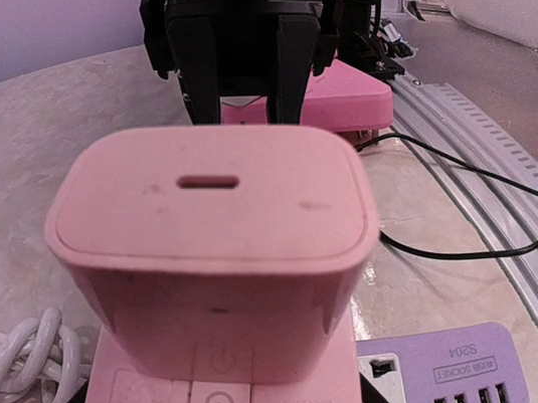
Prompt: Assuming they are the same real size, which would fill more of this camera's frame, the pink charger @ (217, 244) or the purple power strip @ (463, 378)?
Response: the pink charger

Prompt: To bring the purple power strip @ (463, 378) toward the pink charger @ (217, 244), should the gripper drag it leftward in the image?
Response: yes

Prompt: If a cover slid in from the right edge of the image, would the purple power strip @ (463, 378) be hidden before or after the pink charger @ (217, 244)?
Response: before

